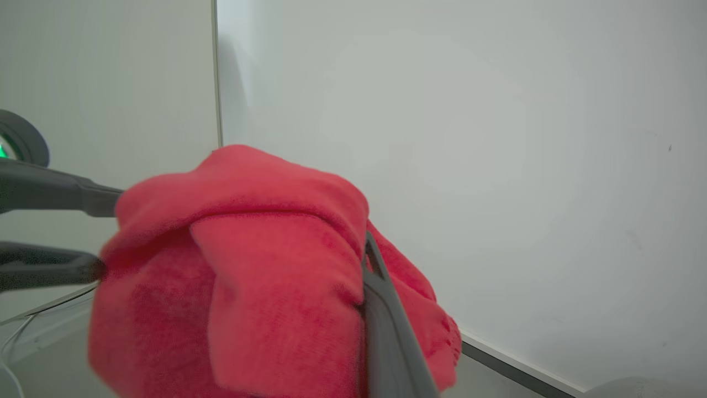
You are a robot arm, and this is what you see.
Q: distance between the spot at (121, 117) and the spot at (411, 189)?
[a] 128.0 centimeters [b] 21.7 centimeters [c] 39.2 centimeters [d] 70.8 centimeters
[d] 70.8 centimeters
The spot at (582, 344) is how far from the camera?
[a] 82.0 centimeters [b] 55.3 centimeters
[b] 55.3 centimeters
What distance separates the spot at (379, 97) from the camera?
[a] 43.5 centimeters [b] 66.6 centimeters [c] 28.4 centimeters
[b] 66.6 centimeters
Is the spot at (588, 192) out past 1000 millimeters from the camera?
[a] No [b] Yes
[a] No
